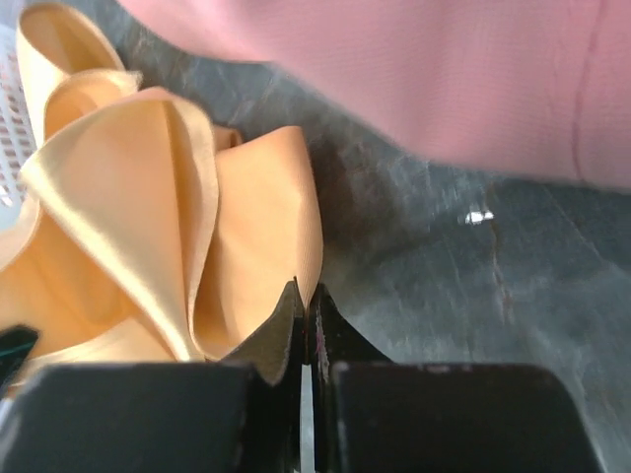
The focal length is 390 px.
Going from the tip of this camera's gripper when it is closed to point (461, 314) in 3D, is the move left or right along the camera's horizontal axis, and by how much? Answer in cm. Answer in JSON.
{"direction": "right", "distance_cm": 5.2}

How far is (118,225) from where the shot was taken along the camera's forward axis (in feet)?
0.519

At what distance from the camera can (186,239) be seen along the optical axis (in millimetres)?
176

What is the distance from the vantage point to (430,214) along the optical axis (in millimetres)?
129

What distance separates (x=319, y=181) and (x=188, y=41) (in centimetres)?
9.1

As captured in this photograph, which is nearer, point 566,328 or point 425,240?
point 566,328

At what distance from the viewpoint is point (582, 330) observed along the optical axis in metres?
0.106

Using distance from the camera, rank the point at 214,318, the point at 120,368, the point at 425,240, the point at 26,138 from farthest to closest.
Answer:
1. the point at 26,138
2. the point at 214,318
3. the point at 425,240
4. the point at 120,368

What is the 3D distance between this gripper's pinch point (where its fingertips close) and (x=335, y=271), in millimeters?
20

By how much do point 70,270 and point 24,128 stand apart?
192mm

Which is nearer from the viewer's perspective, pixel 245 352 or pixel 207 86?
pixel 245 352

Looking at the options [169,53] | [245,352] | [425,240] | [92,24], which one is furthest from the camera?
[92,24]

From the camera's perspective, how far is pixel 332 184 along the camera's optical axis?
0.155m

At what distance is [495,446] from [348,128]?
127mm

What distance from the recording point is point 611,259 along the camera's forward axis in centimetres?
9.8

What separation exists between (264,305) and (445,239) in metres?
0.081

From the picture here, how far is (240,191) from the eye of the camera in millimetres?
161

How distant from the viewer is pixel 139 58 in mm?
237

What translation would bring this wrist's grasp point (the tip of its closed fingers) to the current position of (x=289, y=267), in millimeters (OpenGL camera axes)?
(-8, 9, -2)

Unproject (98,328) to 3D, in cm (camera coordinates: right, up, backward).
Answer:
(-12.7, -5.4, -22.5)

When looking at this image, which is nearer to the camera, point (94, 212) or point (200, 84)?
point (94, 212)

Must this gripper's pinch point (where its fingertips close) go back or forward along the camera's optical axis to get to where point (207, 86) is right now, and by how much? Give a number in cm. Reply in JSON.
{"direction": "forward", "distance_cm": 4.8}

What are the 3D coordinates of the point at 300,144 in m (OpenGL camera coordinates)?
(-0.005, 0.035, -0.143)

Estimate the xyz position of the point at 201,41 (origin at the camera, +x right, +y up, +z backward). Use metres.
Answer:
(-0.049, 0.086, -0.168)

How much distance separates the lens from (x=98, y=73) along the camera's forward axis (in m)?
0.221

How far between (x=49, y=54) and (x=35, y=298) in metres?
0.145

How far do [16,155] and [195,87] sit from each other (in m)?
0.220
